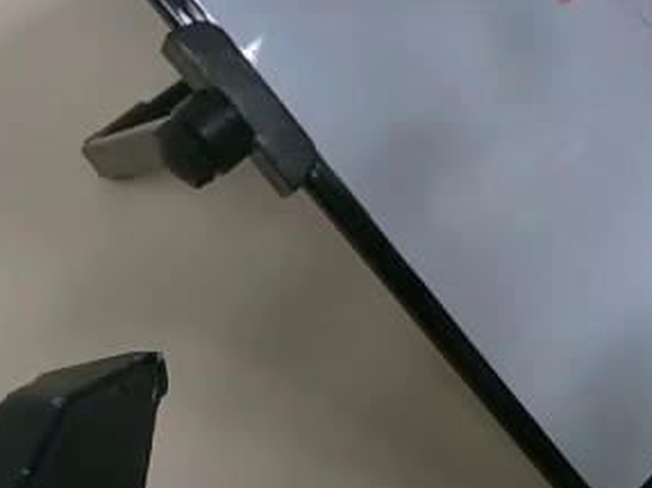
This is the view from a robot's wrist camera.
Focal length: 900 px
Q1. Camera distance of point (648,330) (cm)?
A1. 17.1 centimeters.

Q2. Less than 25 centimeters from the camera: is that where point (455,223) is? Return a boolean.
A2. True

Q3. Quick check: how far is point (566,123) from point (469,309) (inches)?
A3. 1.6 inches.

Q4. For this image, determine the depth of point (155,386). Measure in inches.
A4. 4.1 inches.

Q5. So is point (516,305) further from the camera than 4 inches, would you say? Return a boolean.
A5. True

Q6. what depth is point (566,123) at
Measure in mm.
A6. 171 millimeters.

